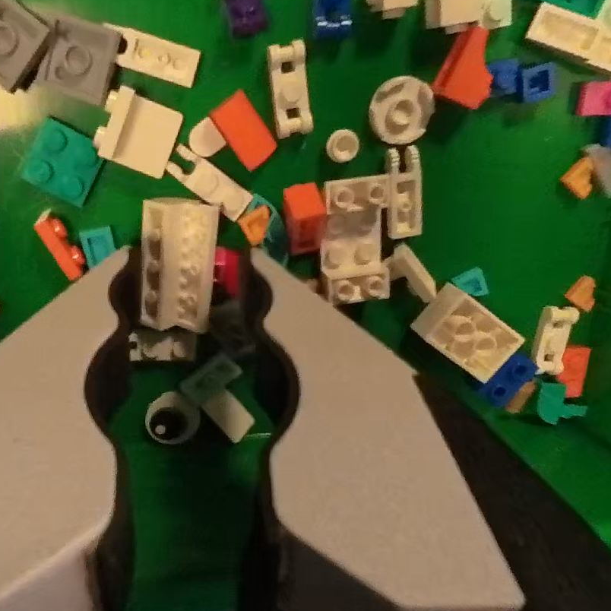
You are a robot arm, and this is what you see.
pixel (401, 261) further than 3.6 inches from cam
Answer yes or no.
yes

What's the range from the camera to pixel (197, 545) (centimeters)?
approximately 14.6 centimeters

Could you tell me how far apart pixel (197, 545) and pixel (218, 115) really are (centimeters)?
approximately 10.3 centimeters

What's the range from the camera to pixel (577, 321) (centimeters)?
approximately 19.4 centimeters

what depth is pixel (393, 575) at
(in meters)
approximately 0.069 meters

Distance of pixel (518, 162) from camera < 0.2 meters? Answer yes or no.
yes

